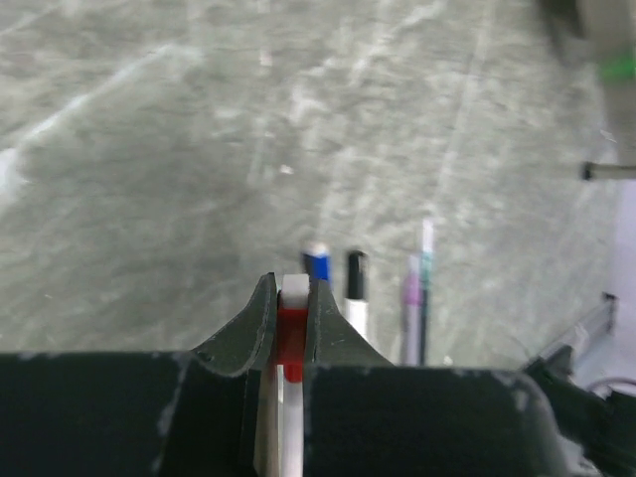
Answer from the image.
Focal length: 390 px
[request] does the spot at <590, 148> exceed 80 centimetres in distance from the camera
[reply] no
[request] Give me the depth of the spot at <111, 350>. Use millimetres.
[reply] approx. 172 millimetres
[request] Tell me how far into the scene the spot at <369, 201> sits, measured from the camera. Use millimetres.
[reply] approx. 254 millimetres
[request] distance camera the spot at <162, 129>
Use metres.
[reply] approx. 0.169 metres
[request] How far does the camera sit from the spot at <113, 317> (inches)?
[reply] approx. 6.7 inches
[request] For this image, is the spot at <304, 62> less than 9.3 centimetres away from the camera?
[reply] no
